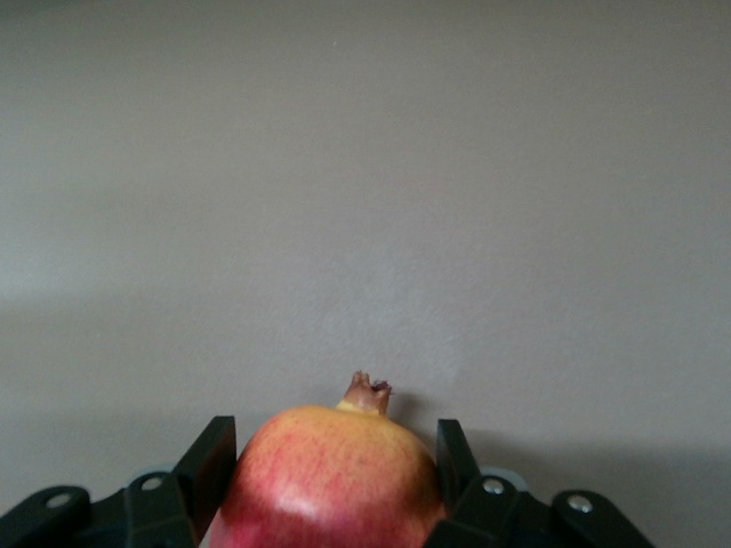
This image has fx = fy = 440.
How far from the camera would you say the spot at pixel (504, 75) is? Reply in plain English.

The spot at pixel (504, 75) sits about 21.5 centimetres away.

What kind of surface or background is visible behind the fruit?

A plain greyish surface

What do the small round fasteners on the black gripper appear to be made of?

The fasteners appear to be made of metal.

How far do you reckon the spot at pixel (340, 491) is from the red fruit at pixel (330, 480)? Reply in plain English.

roughly 0.4 centimetres

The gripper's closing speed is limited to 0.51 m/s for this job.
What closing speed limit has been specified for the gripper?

0.51 m/s

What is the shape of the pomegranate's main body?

The main body of the pomegranate is rounded.

